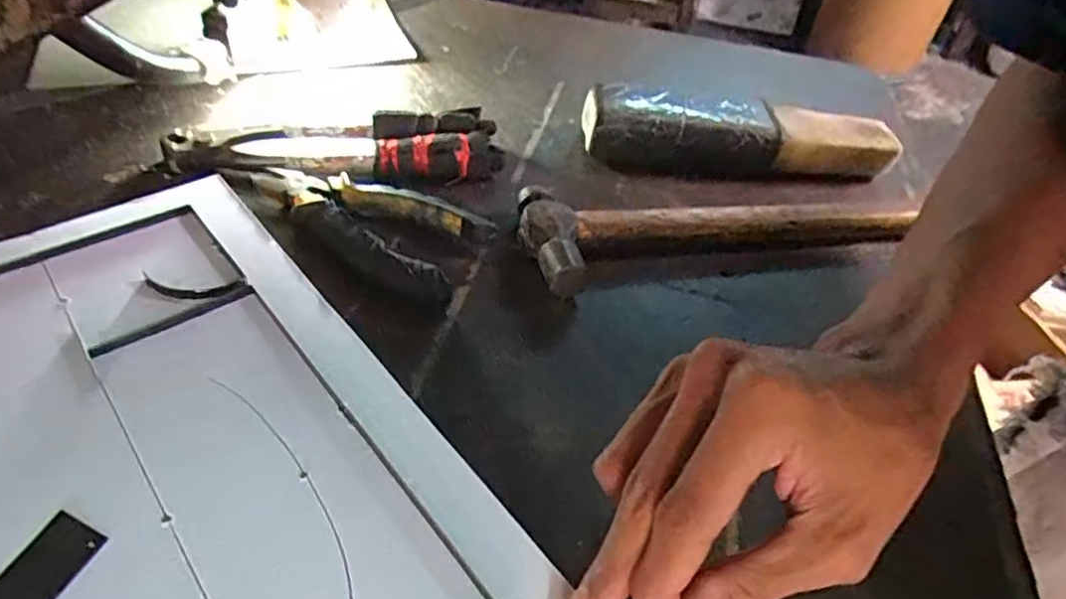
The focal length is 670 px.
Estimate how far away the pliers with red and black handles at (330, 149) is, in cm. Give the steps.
Endpoints: (161, 162), (495, 145)
Actual span ≈ 21.8 cm
Span in pixels = sqrt((495 - 161)^2 + (162 - 145)^2) = 334 px
Distance = focal length * actual span / span in pixels = 670 * 21.8 / 334 = 43.7 cm
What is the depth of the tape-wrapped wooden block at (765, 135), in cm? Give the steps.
Endpoints: (580, 119), (900, 157)
Actual span ≈ 22.6 cm
Span in pixels = sqrt((900 - 580)^2 + (157 - 119)^2) = 322 px
Distance = focal length * actual span / span in pixels = 670 * 22.6 / 322 = 47.0 cm
